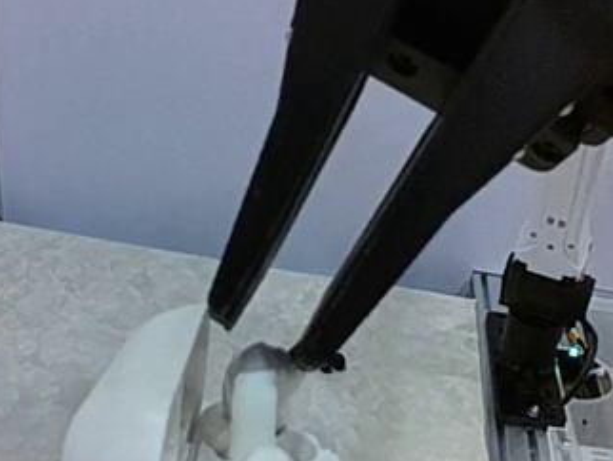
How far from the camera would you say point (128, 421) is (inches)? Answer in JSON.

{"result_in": 2.8}

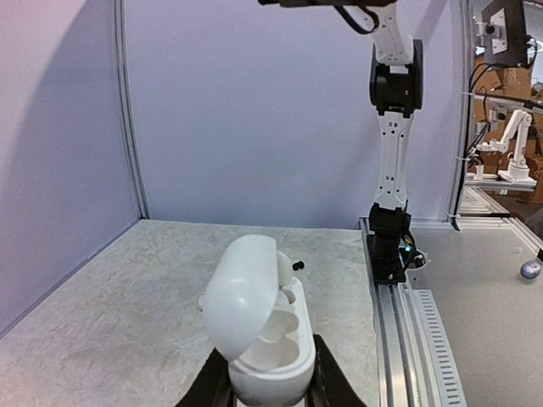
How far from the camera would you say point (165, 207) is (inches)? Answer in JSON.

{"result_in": 37.8}

